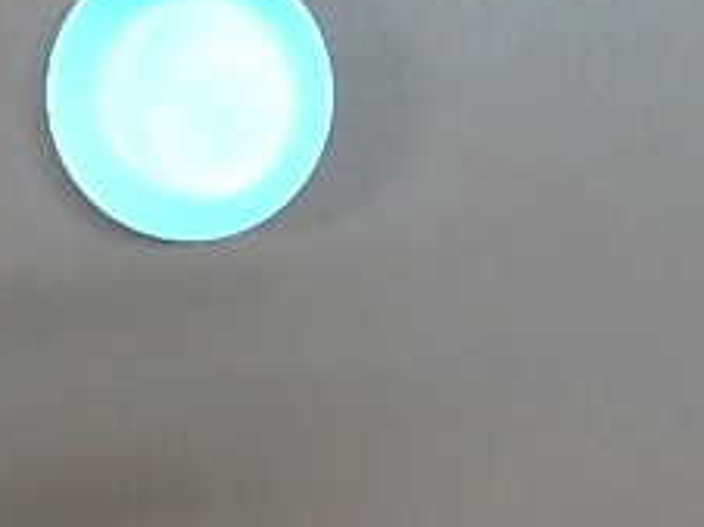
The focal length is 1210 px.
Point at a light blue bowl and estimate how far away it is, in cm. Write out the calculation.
Pixel: (188, 76)
Endpoints: (48, 93), (331, 93)
Size in pixels = 331 − 48 = 283 px
Physical size ≈ 12.1 cm
Distance = focal length × physical size ÷ size in pixels = 1210 × 12.1 ÷ 283 = 51.7 cm
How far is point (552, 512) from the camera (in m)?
0.57
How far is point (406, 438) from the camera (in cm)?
56.9
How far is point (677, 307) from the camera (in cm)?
54.4
